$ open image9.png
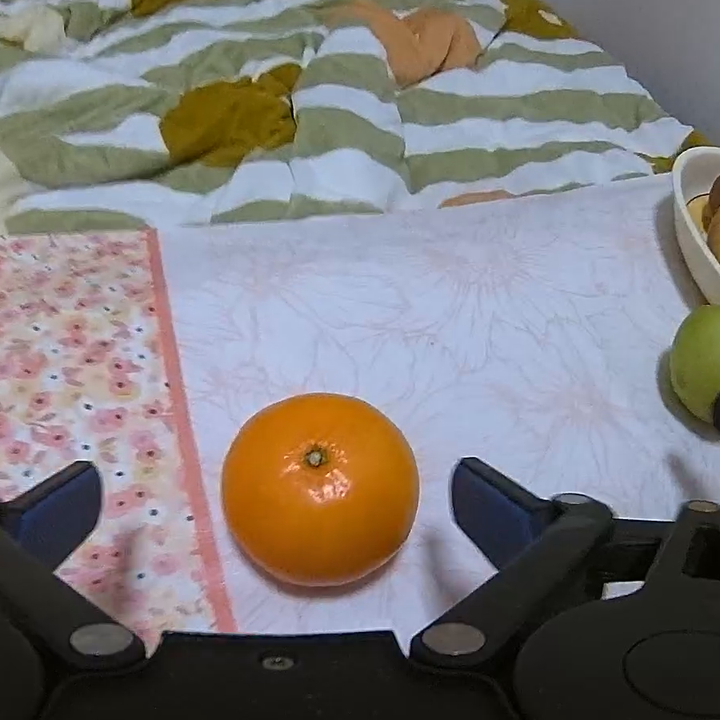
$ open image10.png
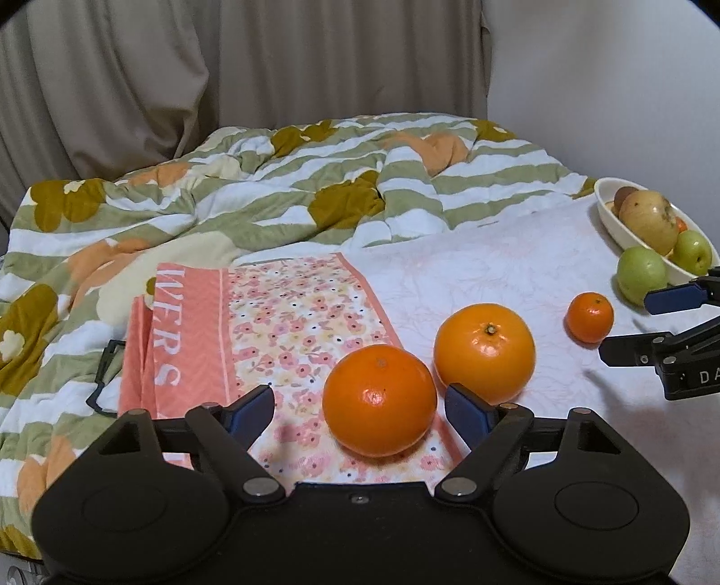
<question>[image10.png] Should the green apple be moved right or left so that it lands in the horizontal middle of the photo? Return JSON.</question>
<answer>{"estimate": "left"}</answer>
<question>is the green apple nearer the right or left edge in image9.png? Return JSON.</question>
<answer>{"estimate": "right"}</answer>
